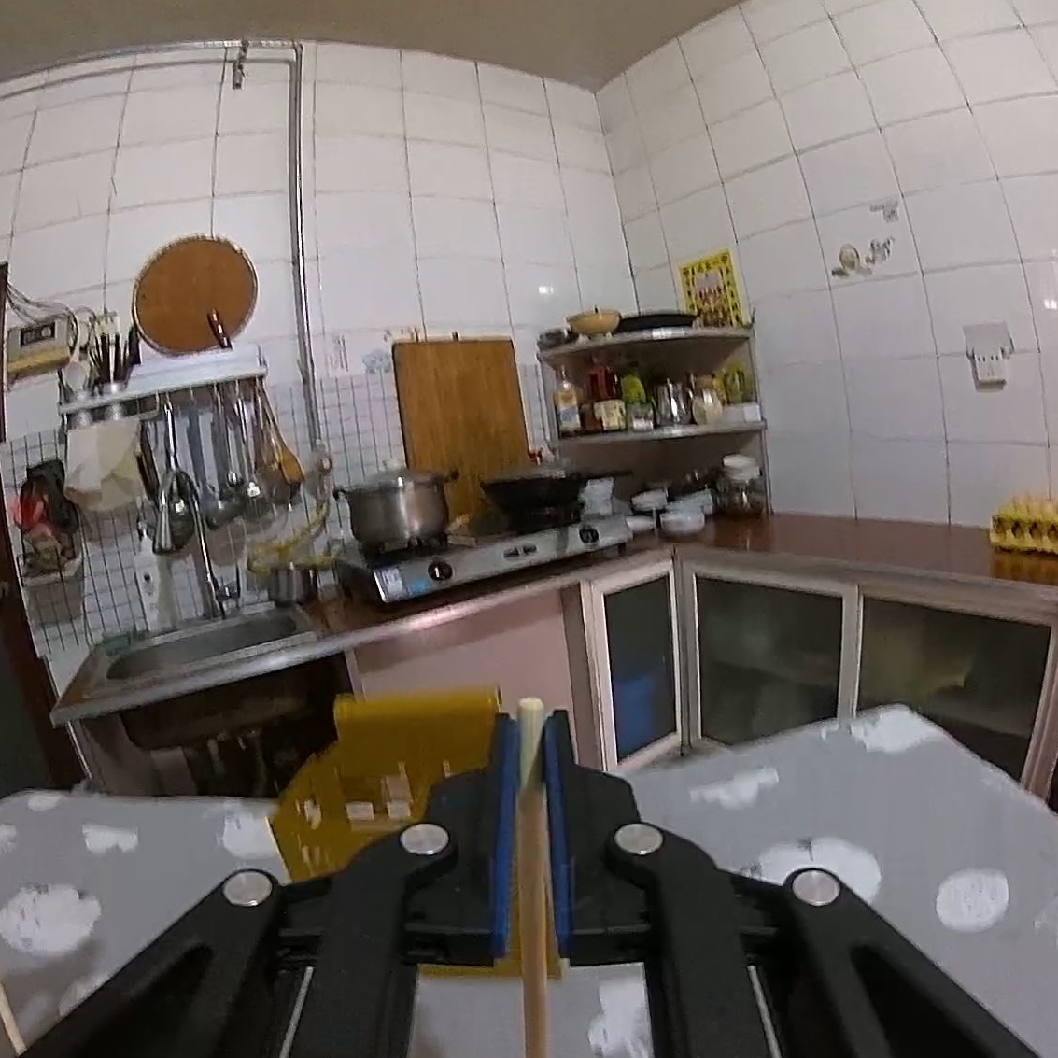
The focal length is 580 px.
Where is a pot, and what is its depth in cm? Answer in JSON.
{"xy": [397, 506], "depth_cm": 131.4}
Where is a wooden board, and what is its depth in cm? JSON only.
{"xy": [459, 387], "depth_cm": 176.1}
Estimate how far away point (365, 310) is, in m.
1.579
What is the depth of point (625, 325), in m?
1.758
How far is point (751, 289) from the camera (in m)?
1.705
